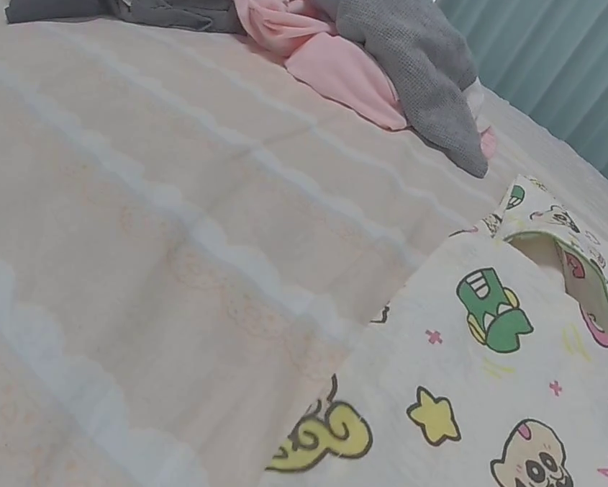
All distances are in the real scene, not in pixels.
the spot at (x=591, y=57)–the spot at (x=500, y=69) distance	35.7 cm
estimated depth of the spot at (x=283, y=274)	15.3 cm
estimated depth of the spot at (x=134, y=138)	19.9 cm
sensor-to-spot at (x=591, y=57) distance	109.8 cm
